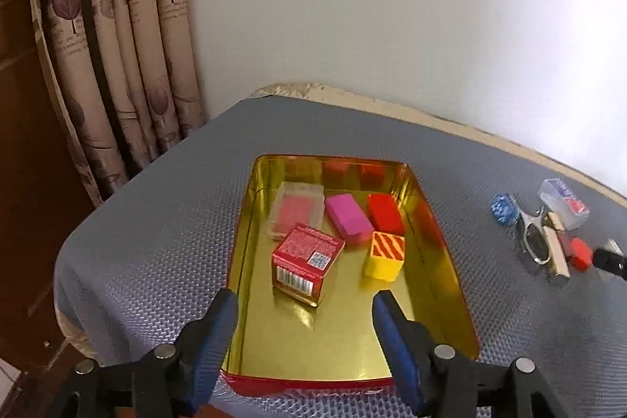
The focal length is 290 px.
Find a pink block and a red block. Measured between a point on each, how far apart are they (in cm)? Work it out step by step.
Pink block: pixel (349, 217), depth ≈ 29.9 cm
Red block: pixel (386, 213), depth ≈ 30.5 cm
Difference across the image ≈ 4.1 cm
Depth difference = 30.5 − 29.9 = 0.6 cm
Straight-line distance = √(difference across the image² + depth difference²) = √(4.1² + 0.6²) = 4.1 cm
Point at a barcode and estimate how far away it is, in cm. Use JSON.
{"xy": [294, 281], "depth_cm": 22.6}
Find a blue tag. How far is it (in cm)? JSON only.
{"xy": [503, 208], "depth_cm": 31.6}
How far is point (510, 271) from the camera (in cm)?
26.6
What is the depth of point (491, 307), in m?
0.23
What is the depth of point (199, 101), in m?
0.77
